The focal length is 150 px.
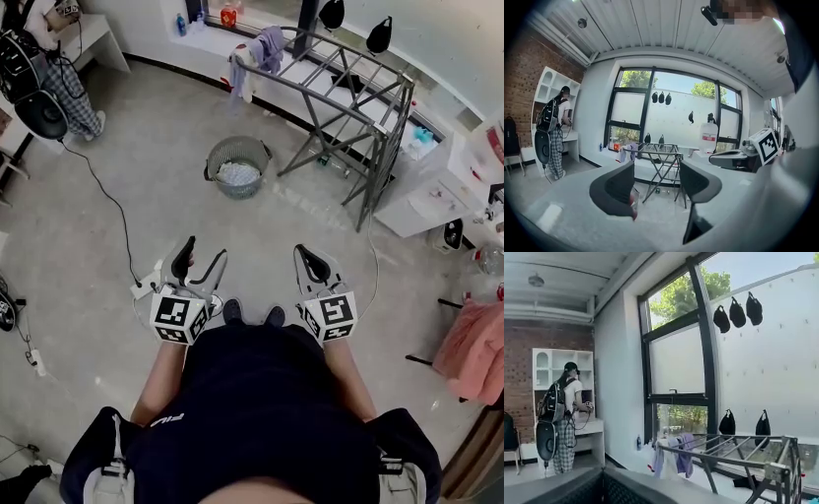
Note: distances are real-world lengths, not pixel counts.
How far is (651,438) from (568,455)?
1149 millimetres

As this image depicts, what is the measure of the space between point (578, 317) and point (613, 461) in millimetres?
2557

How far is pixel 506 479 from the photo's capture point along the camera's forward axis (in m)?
0.97

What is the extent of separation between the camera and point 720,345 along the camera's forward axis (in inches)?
58.41

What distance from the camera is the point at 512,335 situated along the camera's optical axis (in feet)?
5.41

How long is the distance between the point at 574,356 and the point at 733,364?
221.7cm

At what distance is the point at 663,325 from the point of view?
74.62 inches

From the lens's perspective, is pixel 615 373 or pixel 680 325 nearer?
pixel 680 325

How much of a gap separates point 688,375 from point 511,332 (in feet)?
9.26

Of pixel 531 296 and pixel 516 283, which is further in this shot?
pixel 531 296

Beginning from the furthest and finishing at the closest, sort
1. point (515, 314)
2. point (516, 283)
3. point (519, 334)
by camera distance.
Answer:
point (519, 334) > point (515, 314) > point (516, 283)

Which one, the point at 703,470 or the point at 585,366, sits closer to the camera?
the point at 703,470

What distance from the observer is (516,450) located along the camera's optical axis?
1260 mm

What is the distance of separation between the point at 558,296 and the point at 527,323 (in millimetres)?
762

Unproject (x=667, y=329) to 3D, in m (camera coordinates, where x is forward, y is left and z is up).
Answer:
(1.855, -0.088, 0.581)

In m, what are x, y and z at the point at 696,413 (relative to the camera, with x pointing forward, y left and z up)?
(1.630, -0.386, -0.366)

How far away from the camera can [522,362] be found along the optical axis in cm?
174.7

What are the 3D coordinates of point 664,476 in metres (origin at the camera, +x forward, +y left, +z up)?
(0.932, -0.061, -0.668)

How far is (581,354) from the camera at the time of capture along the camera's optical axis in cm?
229.0

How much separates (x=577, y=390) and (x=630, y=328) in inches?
43.45

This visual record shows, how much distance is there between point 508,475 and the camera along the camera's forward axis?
3.478ft

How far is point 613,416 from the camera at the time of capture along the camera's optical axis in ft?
7.22

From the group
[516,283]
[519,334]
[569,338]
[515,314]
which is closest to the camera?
[516,283]
